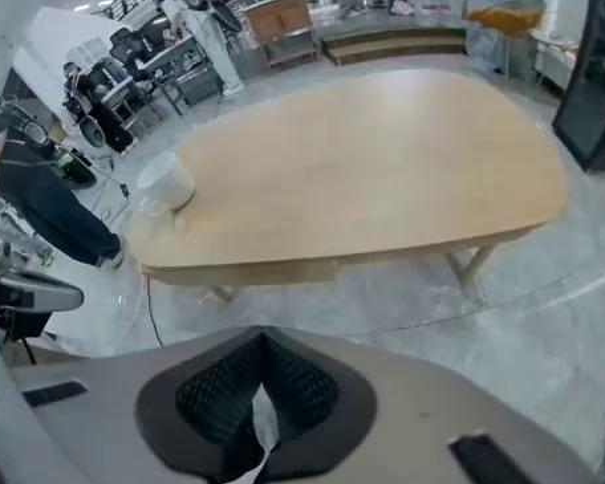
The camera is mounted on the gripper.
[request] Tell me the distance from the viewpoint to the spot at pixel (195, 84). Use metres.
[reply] Around 1.866 metres.
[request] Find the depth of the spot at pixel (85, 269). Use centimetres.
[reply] 108.7 centimetres from the camera.
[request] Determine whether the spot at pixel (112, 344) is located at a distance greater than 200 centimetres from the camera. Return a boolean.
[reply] false
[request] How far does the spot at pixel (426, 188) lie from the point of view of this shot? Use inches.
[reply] That's 10.8 inches.
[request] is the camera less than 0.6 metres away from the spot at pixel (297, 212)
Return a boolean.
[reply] true
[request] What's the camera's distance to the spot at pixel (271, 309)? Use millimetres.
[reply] Roughly 707 millimetres.
